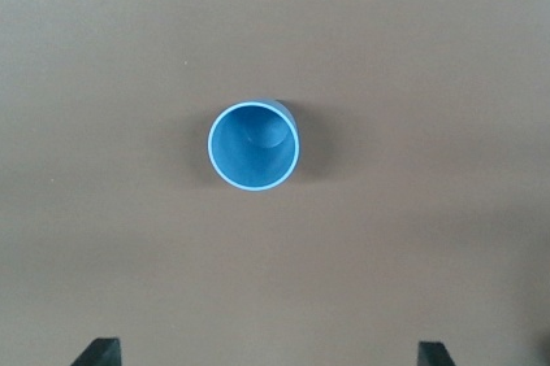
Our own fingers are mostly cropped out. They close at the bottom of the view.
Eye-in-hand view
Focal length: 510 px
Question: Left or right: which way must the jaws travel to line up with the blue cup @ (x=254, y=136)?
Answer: Horizontally, the blue cup @ (x=254, y=136) is offset from the gripper to the left.

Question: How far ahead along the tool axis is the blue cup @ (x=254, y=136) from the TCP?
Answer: The gripper's remaining advance to be level with the blue cup @ (x=254, y=136) is 0.380 metres.

